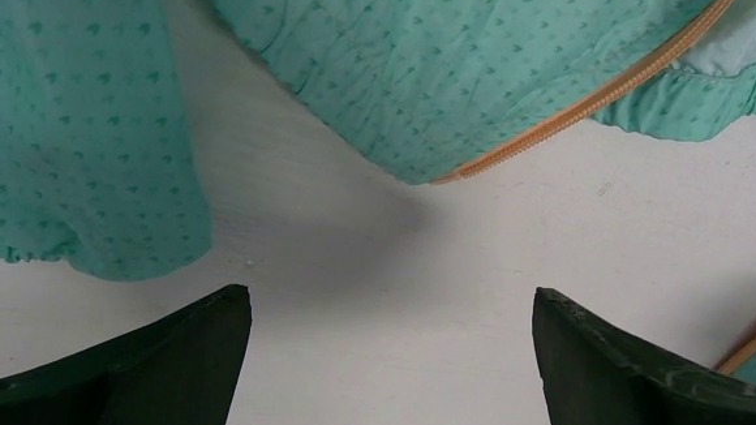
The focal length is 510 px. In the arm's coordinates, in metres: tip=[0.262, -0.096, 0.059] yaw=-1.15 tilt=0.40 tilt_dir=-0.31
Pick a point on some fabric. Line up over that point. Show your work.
Fabric: pixel (99, 189)
Spot straight below the gripper: (358, 214)
Offset right in the picture ≈ -0.069 m
Offset up in the picture ≈ 0.039 m
Picture right, in the arm's axes = (cos(yaw), sin(yaw)) = (cos(-1.15), sin(-1.15)) = (0.408, -0.913)
Picture up, in the arm's axes = (-sin(yaw), cos(yaw)) = (0.913, 0.408)
Move = offset right × picture right + offset up × picture up = -0.069 × (0.408, -0.913) + 0.039 × (0.913, 0.408) = (0.007, 0.079) m
New position = tip + move = (0.262, -0.096) + (0.007, 0.079) = (0.269, -0.017) m
Length of the move = √(0.007² + 0.079²) = 0.079 m
Lined up to begin with (within 0.02 m)? 0.079 ≥ 0.02, so no
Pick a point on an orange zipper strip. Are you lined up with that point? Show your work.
Orange zipper strip: pixel (641, 72)
Spot straight below the gripper: (358, 214)
Offset right in the picture ≈ 0.085 m
Offset up in the picture ≈ 0.053 m
Picture right, in the arm's axes = (cos(yaw), sin(yaw)) = (cos(-1.15), sin(-1.15)) = (0.408, -0.913)
Picture up, in the arm's axes = (-sin(yaw), cos(yaw)) = (0.913, 0.408)
Move = offset right × picture right + offset up × picture up = 0.085 × (0.408, -0.913) + 0.053 × (0.913, 0.408) = (0.083, -0.056) m
New position = tip + move = (0.262, -0.096) + (0.083, -0.056) = (0.345, -0.152) m
Length of the move = √(0.083² + (-0.056)²) = 0.100 m
Lined up (within 0.02 m)? 0.100 ≥ 0.02, so no
